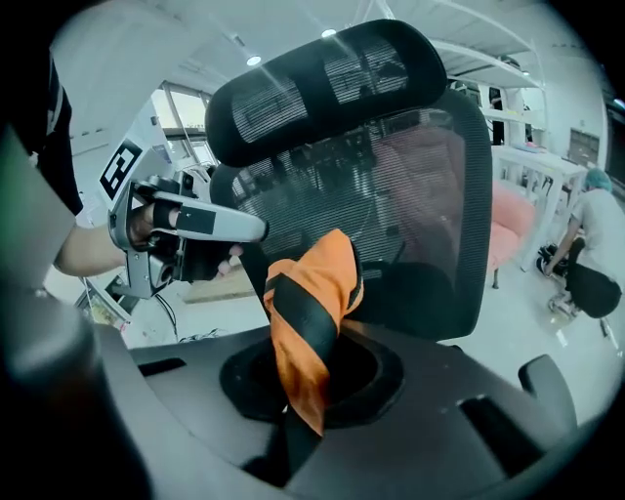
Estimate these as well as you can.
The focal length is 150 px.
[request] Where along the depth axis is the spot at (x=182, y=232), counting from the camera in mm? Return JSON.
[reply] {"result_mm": 102}
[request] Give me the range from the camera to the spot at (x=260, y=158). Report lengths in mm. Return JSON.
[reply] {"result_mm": 237}
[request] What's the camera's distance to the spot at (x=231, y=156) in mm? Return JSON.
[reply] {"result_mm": 207}
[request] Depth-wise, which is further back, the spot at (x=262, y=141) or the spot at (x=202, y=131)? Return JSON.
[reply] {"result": "spot at (x=202, y=131)"}
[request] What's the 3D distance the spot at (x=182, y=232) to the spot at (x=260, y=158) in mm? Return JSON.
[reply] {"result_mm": 200}
